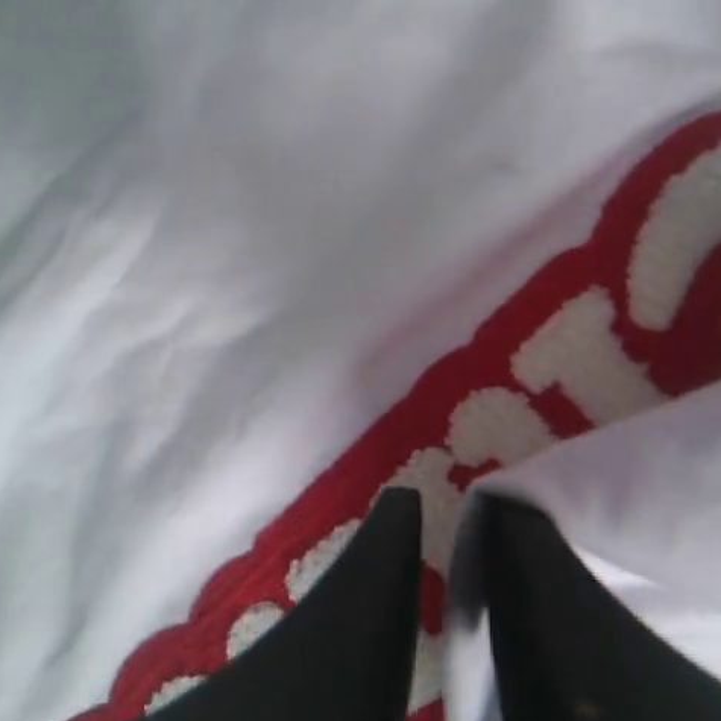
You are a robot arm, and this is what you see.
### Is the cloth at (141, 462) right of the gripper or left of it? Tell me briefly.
From what I can see, left.

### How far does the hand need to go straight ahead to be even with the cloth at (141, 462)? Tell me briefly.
0.062 m or so.

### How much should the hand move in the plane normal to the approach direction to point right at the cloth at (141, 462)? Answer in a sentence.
It's 0.075 m left and 0.022 m down.

